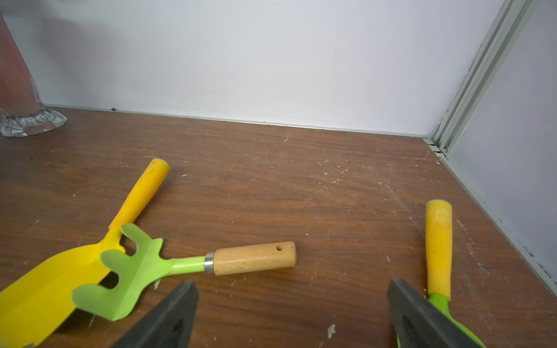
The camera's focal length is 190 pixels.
### camera to the yellow spade near (82, 268) distance pls
I need it in centimetres.
It's 19.5 cm away.

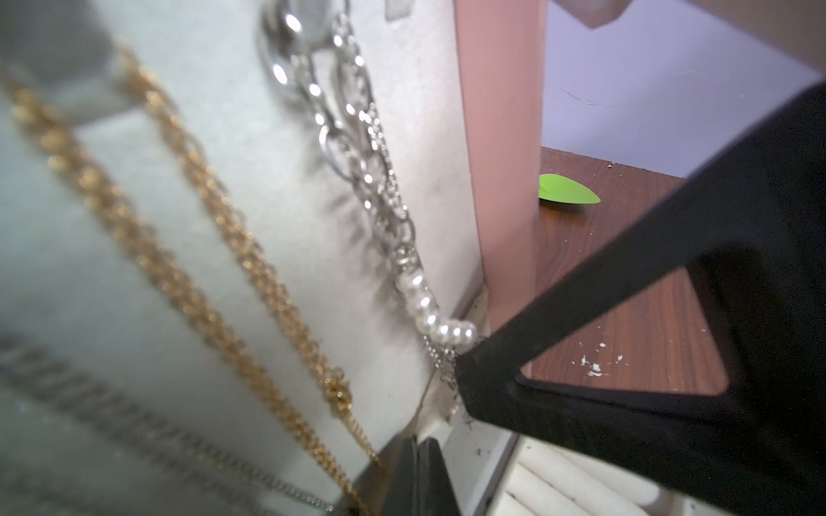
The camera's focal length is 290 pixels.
### camera to the green toy trowel near (560, 188) distance pls
I need it in centimetres.
It's 38.2 cm away.

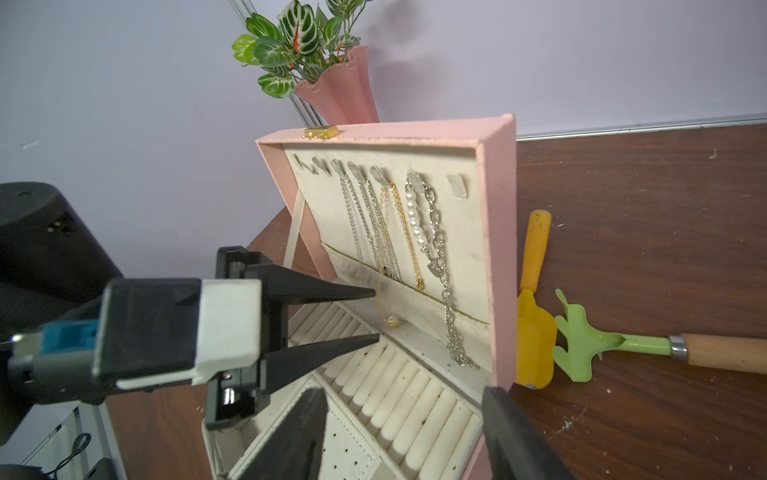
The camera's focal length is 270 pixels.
### camera to the yellow scoop near (536, 327) distance pls
I need it in centimetres.
It's 27.3 cm away.

